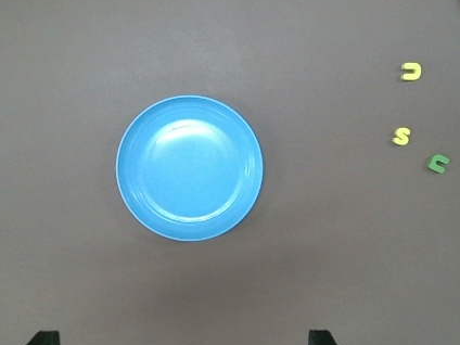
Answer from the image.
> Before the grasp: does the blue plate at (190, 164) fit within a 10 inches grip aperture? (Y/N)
Y
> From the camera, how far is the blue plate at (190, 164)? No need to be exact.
0.58 meters
